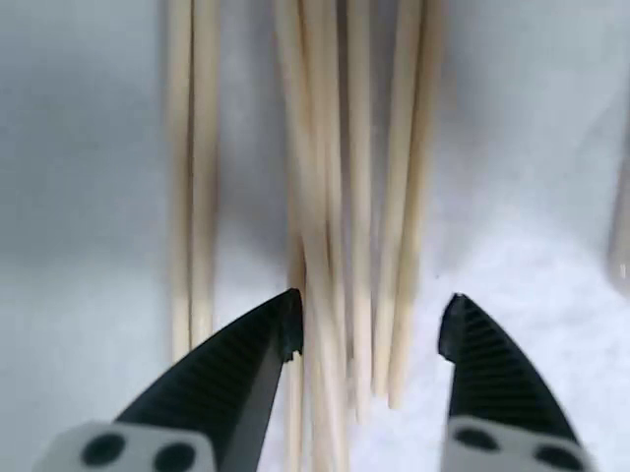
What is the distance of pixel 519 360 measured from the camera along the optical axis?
0.099m

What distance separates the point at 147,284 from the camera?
14.7 centimetres

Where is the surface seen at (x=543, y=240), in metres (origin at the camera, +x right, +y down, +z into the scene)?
(0.072, 0.001, 0.145)

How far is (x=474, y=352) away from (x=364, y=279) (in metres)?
0.047

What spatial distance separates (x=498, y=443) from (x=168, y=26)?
4.89 inches

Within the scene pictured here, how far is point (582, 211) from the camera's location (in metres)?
0.142

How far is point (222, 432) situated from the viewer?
8.3 cm

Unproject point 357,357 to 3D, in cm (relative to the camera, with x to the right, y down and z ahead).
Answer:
(1.1, 4.1, 15.0)

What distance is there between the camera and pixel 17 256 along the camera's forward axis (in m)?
0.140

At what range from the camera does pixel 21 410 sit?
6.28 inches

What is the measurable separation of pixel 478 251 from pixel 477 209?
14 millimetres

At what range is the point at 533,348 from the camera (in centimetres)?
15.9

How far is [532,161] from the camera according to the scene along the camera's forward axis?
136mm

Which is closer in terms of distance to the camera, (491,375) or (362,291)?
(491,375)

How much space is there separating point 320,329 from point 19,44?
116 mm

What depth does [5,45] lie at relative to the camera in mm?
119

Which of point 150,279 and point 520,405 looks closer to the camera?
point 520,405

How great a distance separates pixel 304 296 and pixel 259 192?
0.121 ft

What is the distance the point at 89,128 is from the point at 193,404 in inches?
3.43

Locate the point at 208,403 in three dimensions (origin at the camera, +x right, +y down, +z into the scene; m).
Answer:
(-0.023, 0.034, 0.089)
